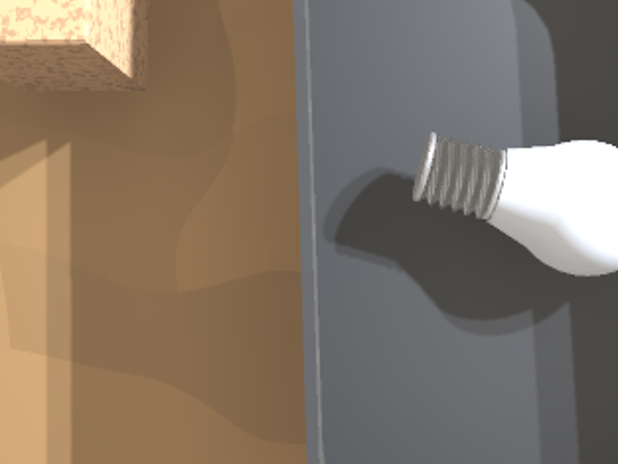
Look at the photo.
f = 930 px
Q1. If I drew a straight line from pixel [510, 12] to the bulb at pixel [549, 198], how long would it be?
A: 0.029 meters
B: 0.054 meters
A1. B

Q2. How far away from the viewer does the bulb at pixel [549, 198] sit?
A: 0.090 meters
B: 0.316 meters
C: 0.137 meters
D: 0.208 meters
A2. D

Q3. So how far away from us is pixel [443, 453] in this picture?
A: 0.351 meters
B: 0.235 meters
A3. B

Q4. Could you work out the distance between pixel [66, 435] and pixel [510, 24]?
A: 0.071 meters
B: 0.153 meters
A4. B

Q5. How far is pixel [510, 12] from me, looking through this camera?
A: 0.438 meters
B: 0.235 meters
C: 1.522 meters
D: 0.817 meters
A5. B

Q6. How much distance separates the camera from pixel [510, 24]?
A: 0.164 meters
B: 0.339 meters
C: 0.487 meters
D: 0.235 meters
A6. D

